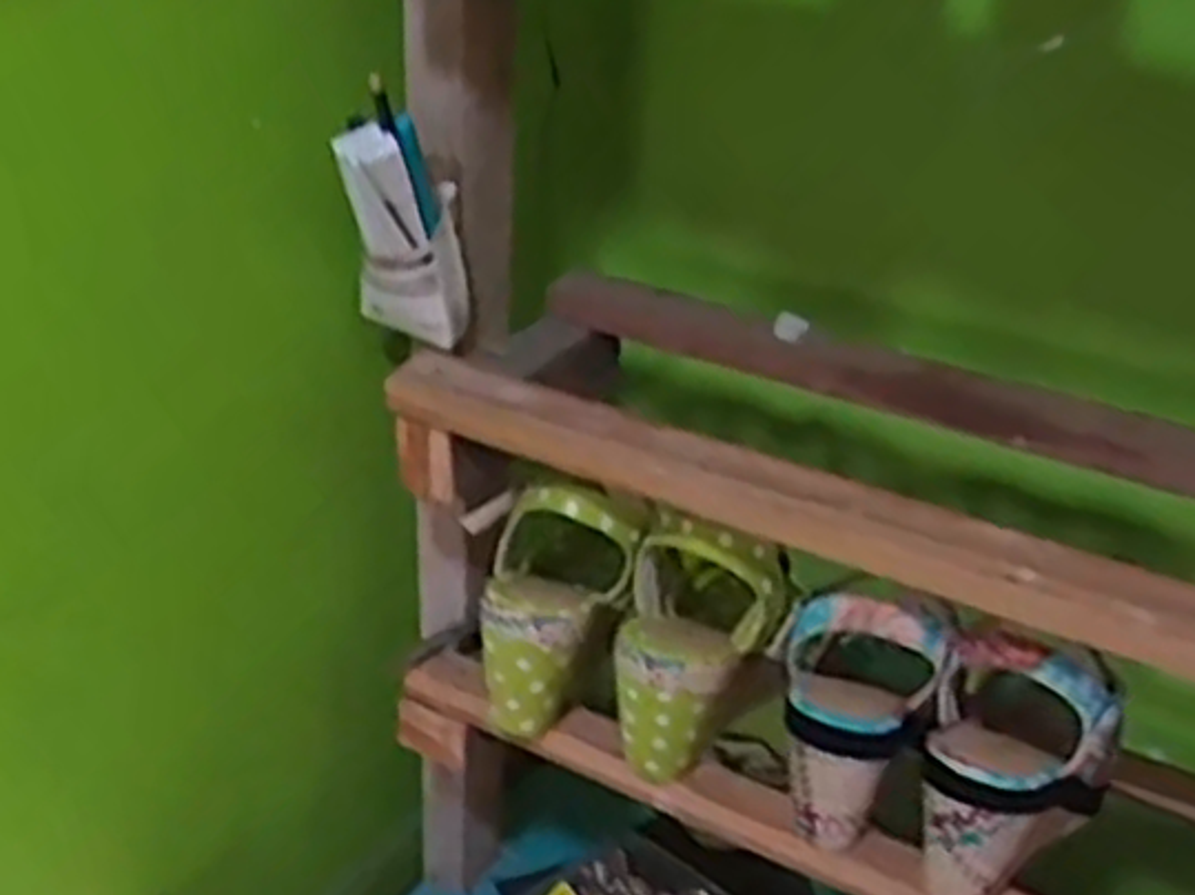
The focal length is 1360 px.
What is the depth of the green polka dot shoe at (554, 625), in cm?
74.9
